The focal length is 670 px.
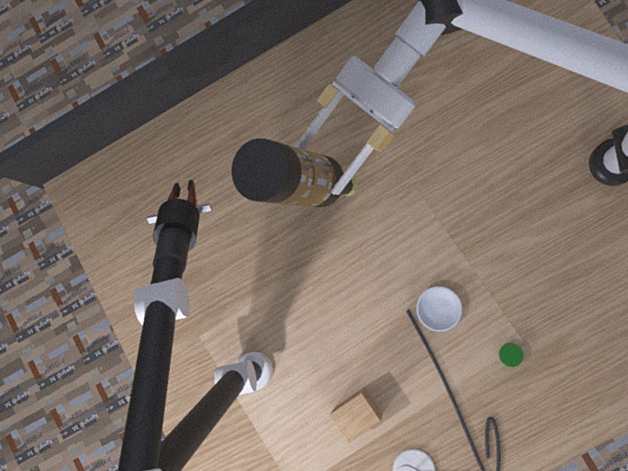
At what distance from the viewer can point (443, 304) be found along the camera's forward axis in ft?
4.09

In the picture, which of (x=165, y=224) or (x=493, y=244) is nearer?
(x=165, y=224)

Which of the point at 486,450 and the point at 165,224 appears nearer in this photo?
the point at 165,224

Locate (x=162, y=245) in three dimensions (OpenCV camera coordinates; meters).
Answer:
(-0.215, 0.015, 0.960)

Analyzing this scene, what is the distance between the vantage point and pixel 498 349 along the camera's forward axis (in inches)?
48.40

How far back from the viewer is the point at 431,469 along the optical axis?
1.22 metres

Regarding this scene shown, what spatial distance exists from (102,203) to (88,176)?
63 millimetres

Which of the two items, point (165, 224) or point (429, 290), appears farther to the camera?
point (429, 290)

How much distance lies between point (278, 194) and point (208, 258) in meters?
0.56

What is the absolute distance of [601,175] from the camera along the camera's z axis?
3.935 feet

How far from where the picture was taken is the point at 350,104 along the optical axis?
1.31 m

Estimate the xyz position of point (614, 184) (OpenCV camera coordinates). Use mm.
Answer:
(539, -92, 1204)

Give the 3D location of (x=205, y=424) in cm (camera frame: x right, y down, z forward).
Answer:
(-14.3, 25.0, 89.2)

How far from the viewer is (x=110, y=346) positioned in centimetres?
211.2

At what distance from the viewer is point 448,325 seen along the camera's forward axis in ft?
4.05

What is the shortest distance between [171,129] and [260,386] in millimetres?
540

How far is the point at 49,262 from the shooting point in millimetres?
2167

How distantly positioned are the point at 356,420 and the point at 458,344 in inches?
9.35

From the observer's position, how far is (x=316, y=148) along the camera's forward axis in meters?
1.31

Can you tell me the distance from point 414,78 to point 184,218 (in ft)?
1.84

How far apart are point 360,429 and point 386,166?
19.17 inches
